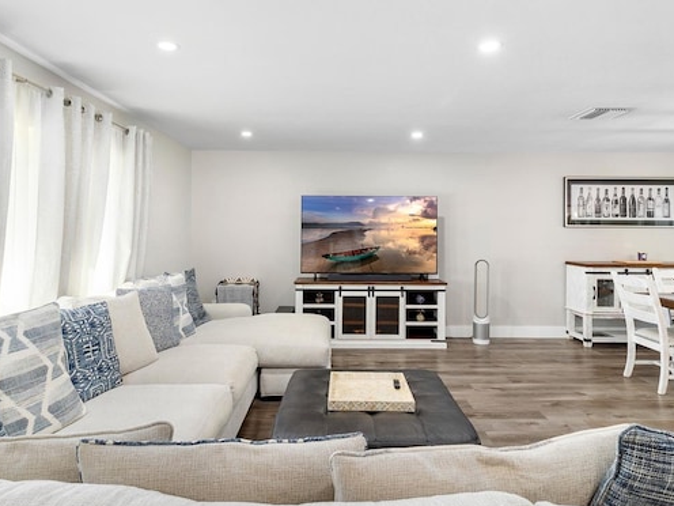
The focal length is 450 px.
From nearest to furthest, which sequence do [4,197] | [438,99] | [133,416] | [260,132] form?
1. [133,416]
2. [4,197]
3. [438,99]
4. [260,132]

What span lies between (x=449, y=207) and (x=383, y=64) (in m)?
3.27

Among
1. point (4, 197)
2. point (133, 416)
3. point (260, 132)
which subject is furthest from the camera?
point (260, 132)

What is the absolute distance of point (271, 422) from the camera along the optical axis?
3125 millimetres

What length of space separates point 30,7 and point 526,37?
2463 millimetres

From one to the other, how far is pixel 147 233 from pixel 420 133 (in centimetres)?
294

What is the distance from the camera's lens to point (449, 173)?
18.9 feet

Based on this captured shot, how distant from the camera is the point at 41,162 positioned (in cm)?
278

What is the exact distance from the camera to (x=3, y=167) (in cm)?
242

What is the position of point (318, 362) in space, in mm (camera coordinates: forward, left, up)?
(3446, 136, -835)

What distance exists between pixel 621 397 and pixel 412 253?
106 inches

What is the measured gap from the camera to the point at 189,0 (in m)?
2.04

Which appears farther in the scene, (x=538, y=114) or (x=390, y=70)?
(x=538, y=114)

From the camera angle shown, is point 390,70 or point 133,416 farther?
point 390,70

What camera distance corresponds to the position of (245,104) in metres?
3.68

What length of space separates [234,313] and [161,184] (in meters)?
1.67

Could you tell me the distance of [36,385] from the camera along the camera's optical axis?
1859mm

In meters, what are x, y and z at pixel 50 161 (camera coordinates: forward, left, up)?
(2.82, 1.75, 0.57)

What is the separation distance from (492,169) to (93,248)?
181 inches

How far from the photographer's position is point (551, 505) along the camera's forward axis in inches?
31.2

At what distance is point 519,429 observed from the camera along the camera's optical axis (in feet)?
9.68

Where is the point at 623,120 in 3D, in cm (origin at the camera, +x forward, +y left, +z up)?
(399, -263, 122)
